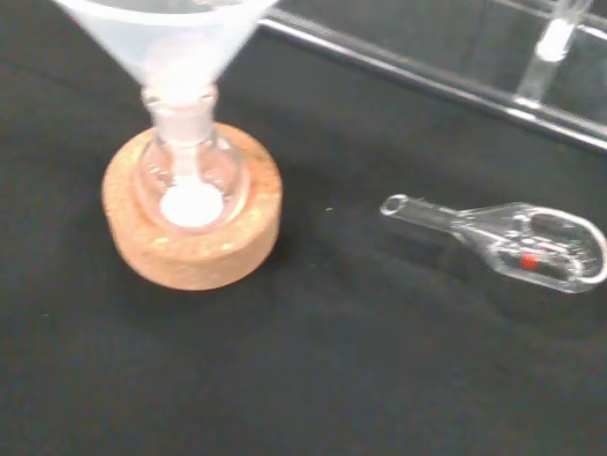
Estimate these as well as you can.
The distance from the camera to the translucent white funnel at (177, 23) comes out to 201 mm.
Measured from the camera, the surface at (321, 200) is 357 mm away.
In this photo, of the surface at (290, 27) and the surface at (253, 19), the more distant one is the surface at (290, 27).
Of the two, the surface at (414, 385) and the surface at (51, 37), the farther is the surface at (51, 37).
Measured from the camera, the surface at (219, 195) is 316 mm away.
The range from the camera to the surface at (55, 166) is 352 mm.
